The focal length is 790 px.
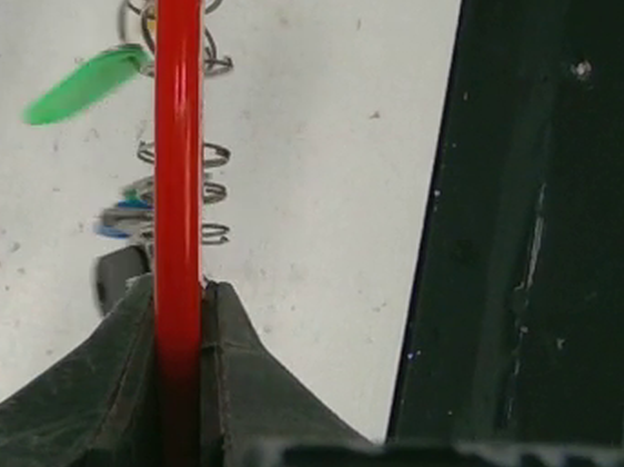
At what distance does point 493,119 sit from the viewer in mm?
447

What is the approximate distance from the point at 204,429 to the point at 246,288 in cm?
30.7

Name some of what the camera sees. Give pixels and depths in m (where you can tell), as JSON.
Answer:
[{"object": "red band", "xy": [179, 31]}, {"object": "green tag", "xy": [77, 93], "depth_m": 0.365}]

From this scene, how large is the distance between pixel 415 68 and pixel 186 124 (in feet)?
1.147

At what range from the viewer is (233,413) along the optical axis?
0.273 ft

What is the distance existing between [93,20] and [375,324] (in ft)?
0.685

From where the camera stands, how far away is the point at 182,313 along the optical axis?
105 millimetres

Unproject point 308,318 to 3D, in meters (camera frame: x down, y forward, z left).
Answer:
(0.043, 0.400, 0.003)

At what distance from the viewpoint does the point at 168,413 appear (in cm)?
10.5

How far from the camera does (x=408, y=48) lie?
0.435m

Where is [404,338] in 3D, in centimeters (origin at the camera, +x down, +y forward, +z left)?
(5.5, 42.1, -4.7)

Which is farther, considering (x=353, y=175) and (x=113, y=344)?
(x=353, y=175)

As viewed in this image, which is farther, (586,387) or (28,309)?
(586,387)

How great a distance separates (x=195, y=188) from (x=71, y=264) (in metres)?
0.277

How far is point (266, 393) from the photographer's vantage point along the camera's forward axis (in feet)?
0.297

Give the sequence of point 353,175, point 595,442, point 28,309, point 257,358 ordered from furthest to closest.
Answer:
point 595,442, point 353,175, point 28,309, point 257,358

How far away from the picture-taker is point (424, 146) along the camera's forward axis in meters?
0.433

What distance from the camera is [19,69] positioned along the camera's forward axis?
0.361m
